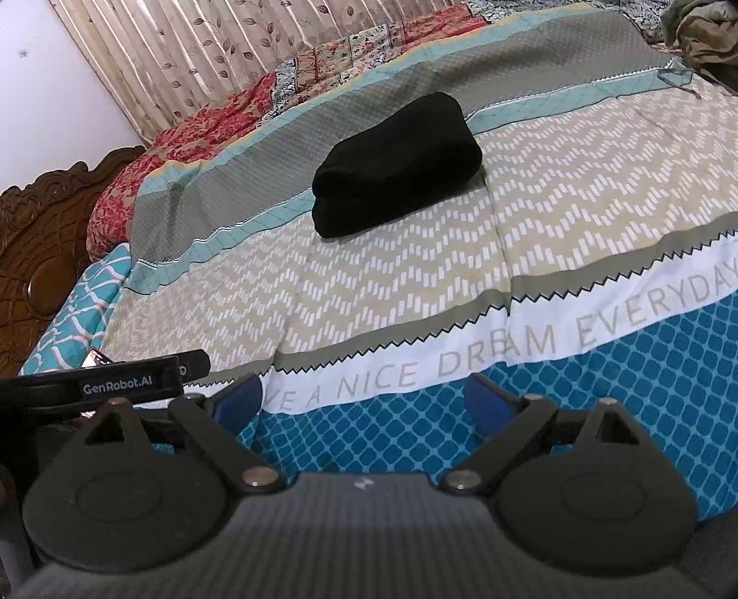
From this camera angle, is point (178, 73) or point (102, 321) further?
point (178, 73)

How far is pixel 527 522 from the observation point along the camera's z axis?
0.136 feet

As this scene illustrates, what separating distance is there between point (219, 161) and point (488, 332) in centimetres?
79.0

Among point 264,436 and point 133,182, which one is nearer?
point 264,436

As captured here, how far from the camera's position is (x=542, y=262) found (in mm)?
206

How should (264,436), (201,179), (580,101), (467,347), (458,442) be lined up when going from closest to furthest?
(458,442) < (467,347) < (264,436) < (580,101) < (201,179)

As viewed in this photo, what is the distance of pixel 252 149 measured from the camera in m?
0.70

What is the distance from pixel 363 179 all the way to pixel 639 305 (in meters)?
0.27

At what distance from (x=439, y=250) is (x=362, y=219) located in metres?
0.11

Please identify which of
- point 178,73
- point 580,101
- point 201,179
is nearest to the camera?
point 580,101

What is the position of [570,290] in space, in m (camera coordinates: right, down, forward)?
(0.127, -0.003, 0.184)

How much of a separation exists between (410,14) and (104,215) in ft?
4.10

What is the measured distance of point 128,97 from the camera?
1.12 m

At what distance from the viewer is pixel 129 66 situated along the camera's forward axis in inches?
39.70

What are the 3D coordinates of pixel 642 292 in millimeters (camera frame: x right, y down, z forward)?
(163, -2, 152)

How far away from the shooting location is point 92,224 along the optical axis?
80.7 cm

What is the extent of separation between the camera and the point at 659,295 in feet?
0.47

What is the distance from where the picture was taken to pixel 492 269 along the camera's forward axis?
0.23m

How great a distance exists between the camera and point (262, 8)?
899mm

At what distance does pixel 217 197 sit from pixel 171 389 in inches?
26.49

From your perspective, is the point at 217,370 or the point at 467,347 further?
the point at 217,370

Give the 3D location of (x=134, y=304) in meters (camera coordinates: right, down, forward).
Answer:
(-0.535, 0.020, 0.676)
